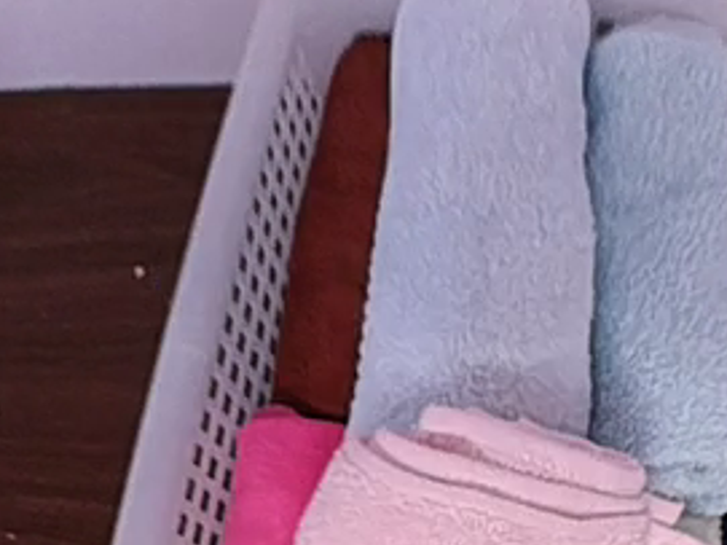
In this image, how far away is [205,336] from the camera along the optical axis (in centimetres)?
25.8

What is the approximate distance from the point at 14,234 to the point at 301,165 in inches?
5.77

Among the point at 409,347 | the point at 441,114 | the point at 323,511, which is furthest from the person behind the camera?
the point at 441,114

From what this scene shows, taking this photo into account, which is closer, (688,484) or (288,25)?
(688,484)

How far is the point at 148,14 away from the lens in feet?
1.22

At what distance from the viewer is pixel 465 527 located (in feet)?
0.67

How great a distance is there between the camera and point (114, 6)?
36.6 cm

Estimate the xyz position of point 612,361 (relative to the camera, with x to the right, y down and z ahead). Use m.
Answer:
(0.071, 0.025, 0.251)

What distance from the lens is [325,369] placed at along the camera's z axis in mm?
284

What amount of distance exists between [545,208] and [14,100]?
0.906 feet

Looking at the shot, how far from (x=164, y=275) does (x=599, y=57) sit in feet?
0.65

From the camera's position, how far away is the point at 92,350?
0.36 metres

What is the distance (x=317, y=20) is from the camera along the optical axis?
32.7 cm

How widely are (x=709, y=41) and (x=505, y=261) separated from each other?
0.12 m

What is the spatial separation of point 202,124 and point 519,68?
183mm

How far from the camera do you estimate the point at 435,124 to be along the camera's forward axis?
26.8cm

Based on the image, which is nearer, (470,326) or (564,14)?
(470,326)

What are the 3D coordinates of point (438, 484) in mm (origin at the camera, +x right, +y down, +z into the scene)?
(18, 49, 208)

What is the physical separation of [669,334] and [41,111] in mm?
303

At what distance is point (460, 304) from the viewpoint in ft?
0.79

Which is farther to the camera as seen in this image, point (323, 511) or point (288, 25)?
point (288, 25)

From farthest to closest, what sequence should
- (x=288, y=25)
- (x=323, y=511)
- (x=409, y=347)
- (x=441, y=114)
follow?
(x=288, y=25) → (x=441, y=114) → (x=409, y=347) → (x=323, y=511)

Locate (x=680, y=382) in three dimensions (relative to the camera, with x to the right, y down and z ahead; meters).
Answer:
(0.088, 0.030, 0.241)
